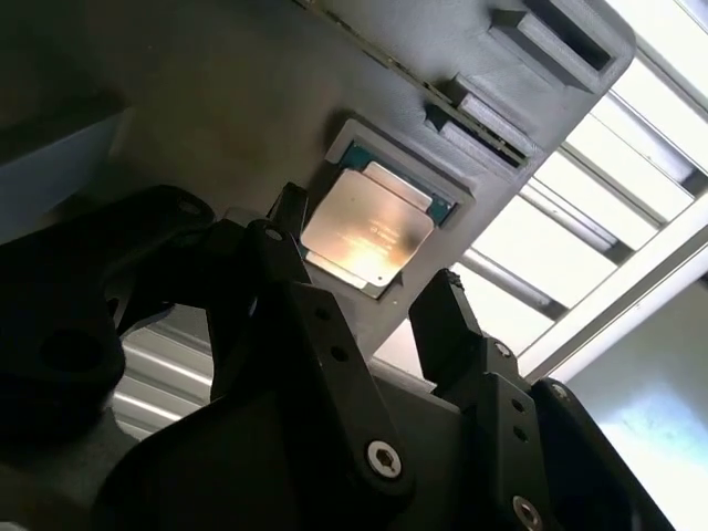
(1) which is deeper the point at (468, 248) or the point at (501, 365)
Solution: The point at (468, 248), I'd say.
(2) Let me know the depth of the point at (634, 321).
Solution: About 218mm.
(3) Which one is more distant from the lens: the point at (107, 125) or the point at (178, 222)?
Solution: The point at (107, 125) is farther.
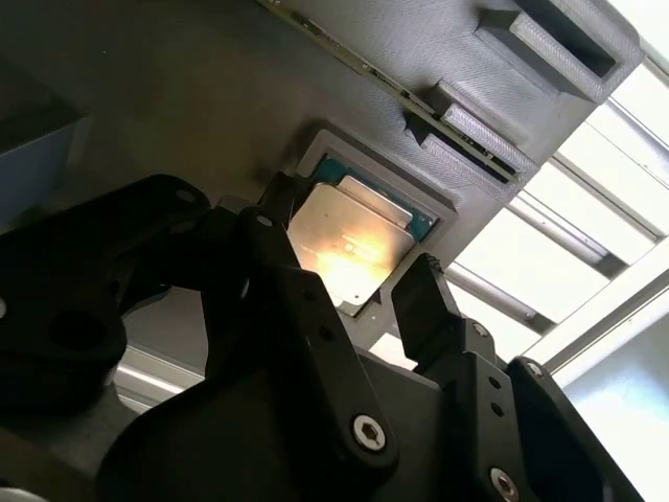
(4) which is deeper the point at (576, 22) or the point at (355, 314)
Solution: The point at (355, 314), I'd say.
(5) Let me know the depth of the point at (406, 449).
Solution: About 72mm.
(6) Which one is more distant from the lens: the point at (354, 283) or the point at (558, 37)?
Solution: The point at (354, 283) is farther.
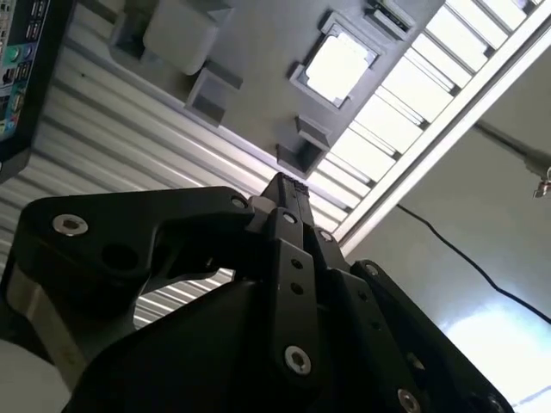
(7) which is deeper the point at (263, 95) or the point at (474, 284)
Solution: The point at (474, 284), I'd say.
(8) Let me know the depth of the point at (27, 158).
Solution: About 328mm.
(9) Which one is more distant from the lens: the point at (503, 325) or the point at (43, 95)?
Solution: The point at (503, 325) is farther.
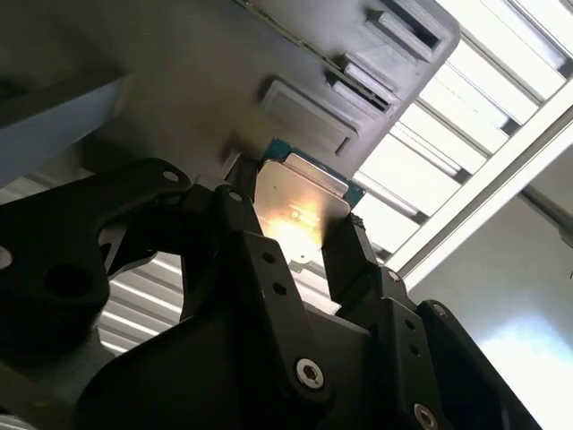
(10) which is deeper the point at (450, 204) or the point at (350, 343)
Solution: The point at (450, 204), I'd say.
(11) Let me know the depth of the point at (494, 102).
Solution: About 212mm.
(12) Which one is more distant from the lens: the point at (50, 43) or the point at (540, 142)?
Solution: The point at (540, 142) is farther.
